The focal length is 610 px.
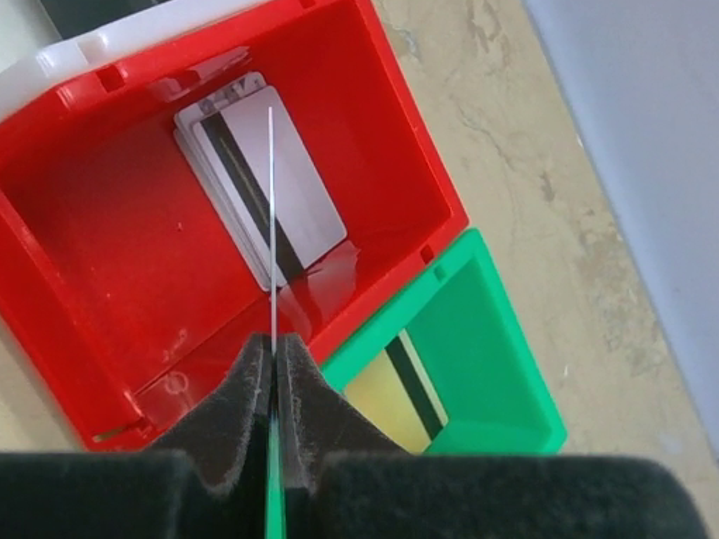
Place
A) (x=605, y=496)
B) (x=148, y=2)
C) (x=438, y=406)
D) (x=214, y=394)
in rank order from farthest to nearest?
(x=438, y=406)
(x=148, y=2)
(x=214, y=394)
(x=605, y=496)

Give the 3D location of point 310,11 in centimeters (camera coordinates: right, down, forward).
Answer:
(-1.9, -9.7, 23.1)

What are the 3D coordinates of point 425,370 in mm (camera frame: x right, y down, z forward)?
(35, 55, 337)

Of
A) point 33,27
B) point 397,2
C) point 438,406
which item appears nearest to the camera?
point 33,27

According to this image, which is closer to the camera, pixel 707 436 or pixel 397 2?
pixel 397 2

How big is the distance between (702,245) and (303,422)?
55.0cm

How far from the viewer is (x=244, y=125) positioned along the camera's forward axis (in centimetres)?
28.5

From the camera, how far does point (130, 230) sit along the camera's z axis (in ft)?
0.82

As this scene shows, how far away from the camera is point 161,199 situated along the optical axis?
26.2 cm

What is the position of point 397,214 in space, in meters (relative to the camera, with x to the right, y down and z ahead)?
(0.017, -0.026, 0.293)

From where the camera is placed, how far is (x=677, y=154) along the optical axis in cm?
52.1

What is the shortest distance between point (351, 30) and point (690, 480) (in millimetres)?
529

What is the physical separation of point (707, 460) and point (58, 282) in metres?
0.62

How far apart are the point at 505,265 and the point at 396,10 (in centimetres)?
18.1

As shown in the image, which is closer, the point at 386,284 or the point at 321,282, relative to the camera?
the point at 386,284

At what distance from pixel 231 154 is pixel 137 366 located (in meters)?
0.10

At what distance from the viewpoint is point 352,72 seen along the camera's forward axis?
267 millimetres

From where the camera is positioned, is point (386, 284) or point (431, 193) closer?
point (386, 284)

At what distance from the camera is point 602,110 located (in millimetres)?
529

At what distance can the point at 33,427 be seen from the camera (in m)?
0.22

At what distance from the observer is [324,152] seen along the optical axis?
302 mm

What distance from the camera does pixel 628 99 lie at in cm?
51.7

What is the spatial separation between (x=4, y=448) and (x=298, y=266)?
15.0 centimetres
